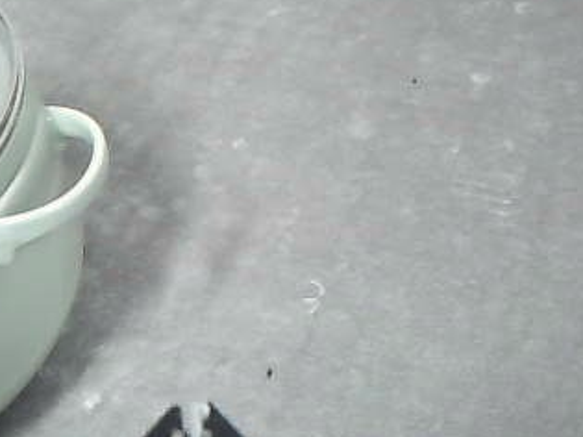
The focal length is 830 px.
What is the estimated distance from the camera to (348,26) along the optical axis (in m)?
0.591

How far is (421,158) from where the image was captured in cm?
49.9

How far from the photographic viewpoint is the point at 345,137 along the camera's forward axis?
513mm

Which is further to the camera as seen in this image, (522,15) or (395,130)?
(522,15)

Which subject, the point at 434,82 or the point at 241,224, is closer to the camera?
the point at 241,224

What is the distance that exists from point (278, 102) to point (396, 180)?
100 mm

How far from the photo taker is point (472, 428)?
0.377 meters

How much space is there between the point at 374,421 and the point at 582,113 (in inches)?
9.70

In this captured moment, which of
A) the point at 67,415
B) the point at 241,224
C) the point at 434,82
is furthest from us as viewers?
the point at 434,82

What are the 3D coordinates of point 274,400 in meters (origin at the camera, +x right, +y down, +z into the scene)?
(-0.008, 0.085, 0.388)

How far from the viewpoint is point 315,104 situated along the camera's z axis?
535 mm

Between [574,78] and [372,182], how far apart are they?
0.153 meters

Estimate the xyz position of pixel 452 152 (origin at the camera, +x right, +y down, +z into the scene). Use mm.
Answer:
(92, -38, 501)

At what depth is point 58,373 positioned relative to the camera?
0.398 metres

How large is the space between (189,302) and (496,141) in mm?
207

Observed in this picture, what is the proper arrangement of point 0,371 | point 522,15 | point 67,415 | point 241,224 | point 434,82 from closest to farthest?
point 0,371
point 67,415
point 241,224
point 434,82
point 522,15

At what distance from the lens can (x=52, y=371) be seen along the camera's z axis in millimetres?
399

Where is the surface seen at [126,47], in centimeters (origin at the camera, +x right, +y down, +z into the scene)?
(-11.6, -12.0, 58.4)

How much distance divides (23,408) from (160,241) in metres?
0.121

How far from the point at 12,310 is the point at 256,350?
0.125 m

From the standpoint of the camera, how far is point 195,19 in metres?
0.605

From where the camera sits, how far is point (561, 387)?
1.285ft
